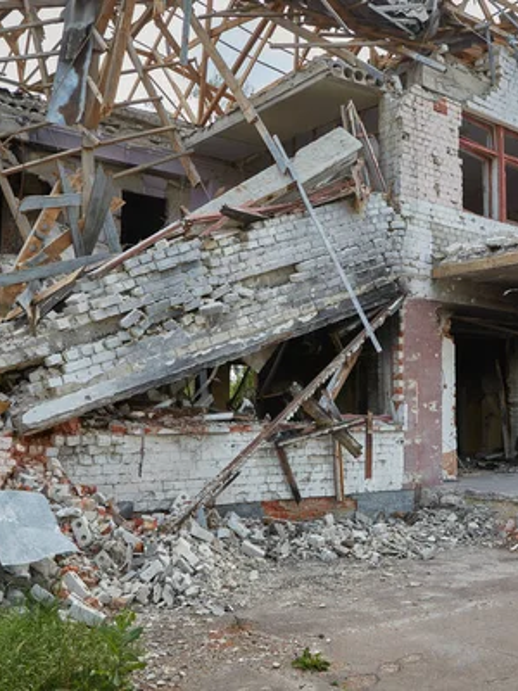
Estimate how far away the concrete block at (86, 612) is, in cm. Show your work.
Edge pixels: (68, 603), (105, 620)
True span ≈ 25.4 cm
Span in pixels = √((105 − 68)² + (620 − 603)²) = 41 px
Focal length ≈ 700 px
Distance = focal length × true span ÷ span in pixels = 700 × 25.4 ÷ 41 = 433.7 cm
